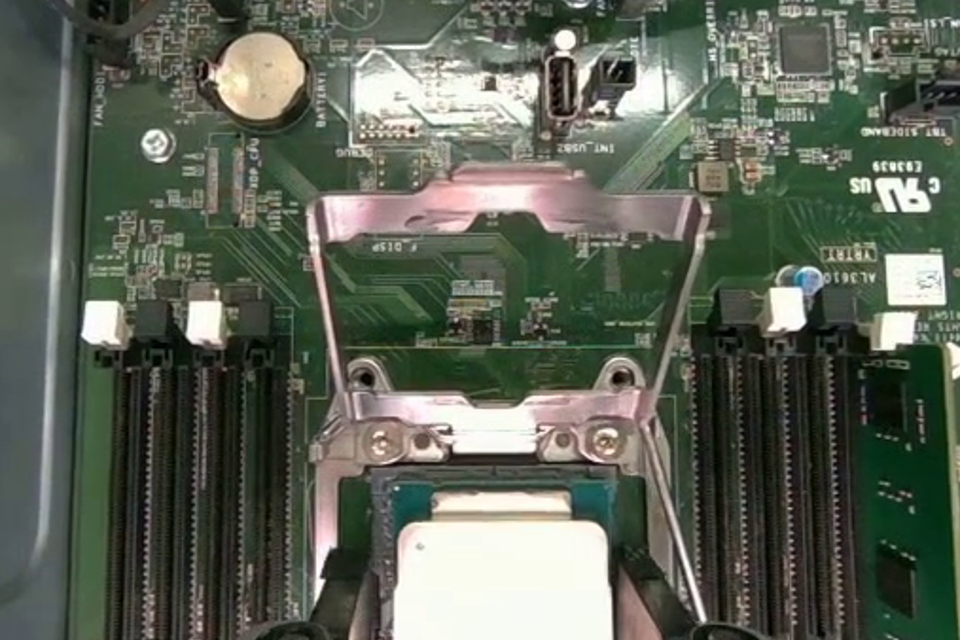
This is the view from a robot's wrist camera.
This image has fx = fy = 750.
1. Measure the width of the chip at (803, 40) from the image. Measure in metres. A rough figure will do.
It measures about 0.01 metres.
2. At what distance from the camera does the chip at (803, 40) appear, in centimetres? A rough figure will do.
Around 17 centimetres.
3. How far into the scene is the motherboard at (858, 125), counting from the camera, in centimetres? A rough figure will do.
It's 17 centimetres away.
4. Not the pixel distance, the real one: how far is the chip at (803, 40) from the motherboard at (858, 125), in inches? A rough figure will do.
They're about 1 inch apart.
